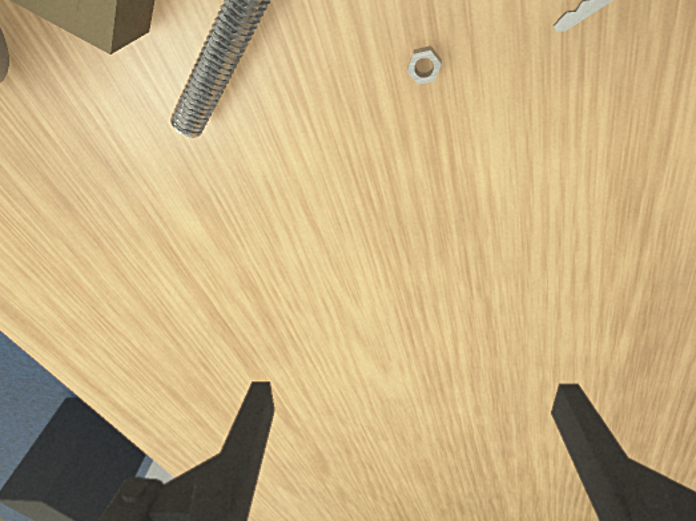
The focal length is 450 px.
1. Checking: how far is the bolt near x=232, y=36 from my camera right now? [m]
0.188 meters
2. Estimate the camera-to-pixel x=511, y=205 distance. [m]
0.239 meters
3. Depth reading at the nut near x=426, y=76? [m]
0.199 meters
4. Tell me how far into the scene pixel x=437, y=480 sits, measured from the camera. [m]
0.468 meters
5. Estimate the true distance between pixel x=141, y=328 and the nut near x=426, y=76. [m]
0.299 meters
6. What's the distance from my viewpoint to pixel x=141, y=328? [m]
0.370 meters
